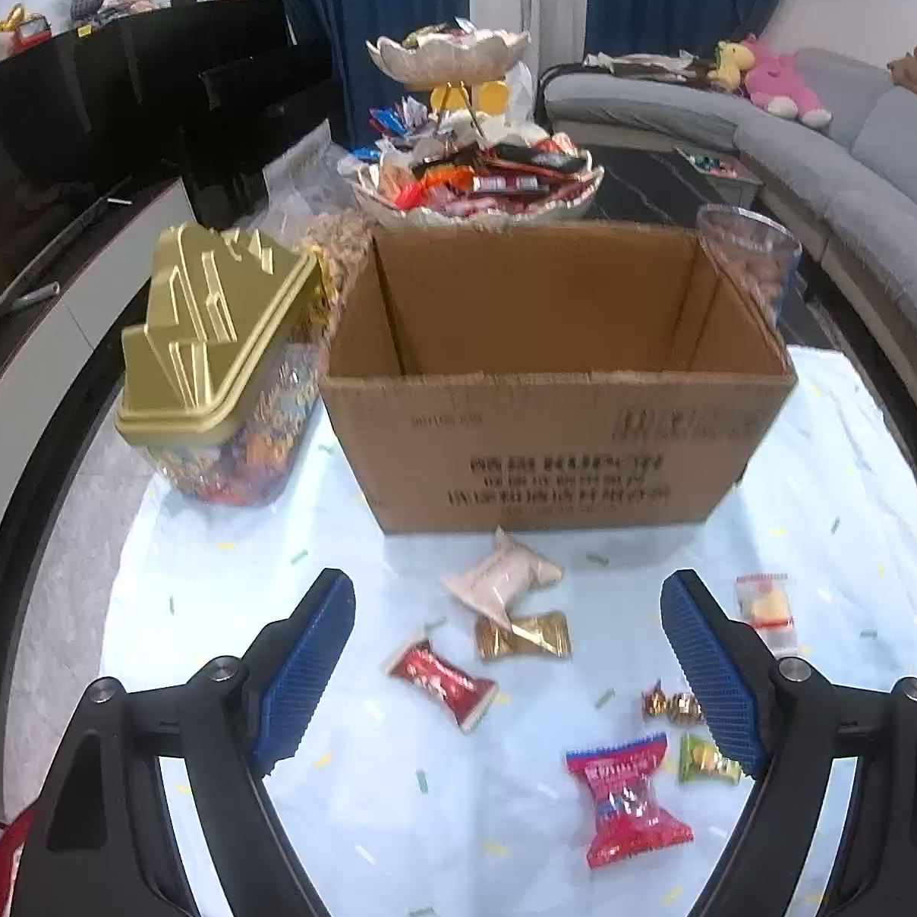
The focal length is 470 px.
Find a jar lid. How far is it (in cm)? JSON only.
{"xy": [217, 345], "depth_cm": 26.0}
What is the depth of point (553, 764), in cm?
22.5
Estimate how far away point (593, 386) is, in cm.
19.6
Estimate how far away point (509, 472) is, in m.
0.249
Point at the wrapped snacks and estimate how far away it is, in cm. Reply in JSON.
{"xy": [505, 622], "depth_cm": 25.2}
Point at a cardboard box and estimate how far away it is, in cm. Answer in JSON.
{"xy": [558, 421], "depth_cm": 21.5}
